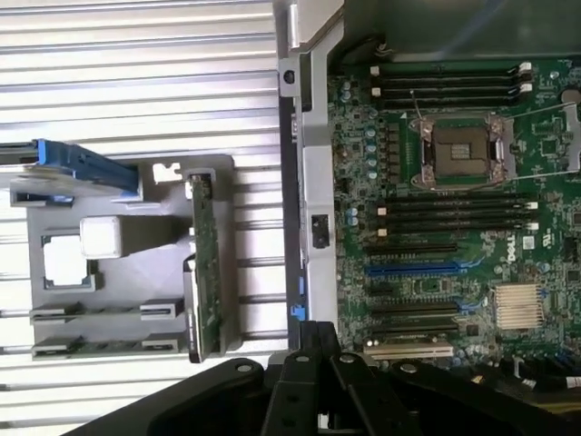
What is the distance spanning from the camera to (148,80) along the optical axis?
380mm

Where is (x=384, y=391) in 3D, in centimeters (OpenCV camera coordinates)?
(2.3, 4.2, 8.7)

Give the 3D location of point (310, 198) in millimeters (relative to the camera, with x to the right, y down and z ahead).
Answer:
(12, -14, 210)

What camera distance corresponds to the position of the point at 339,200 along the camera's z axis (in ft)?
1.180

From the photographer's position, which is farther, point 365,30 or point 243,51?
point 243,51

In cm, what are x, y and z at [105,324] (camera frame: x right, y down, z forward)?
(-19.4, 10.8, 37.4)

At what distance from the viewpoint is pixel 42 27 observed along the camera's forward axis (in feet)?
1.250

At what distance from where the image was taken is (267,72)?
37.7cm

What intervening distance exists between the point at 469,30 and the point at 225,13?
0.242m

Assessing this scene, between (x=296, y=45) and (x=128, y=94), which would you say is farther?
(x=128, y=94)

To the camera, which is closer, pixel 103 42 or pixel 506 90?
pixel 506 90

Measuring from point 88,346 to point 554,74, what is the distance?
1.818ft

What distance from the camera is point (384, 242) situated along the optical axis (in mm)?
360

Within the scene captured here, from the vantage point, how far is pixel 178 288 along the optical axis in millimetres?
373

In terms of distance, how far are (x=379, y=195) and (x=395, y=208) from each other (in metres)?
0.020

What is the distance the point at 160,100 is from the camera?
0.380m

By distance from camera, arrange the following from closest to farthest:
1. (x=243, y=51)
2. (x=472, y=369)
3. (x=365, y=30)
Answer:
1. (x=365, y=30)
2. (x=472, y=369)
3. (x=243, y=51)

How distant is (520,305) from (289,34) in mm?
332

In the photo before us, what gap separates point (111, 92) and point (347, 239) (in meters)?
0.296

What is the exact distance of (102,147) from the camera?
1.252ft

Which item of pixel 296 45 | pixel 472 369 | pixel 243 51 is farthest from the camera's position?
pixel 243 51

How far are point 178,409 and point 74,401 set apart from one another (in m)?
0.398

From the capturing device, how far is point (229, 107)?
379 millimetres
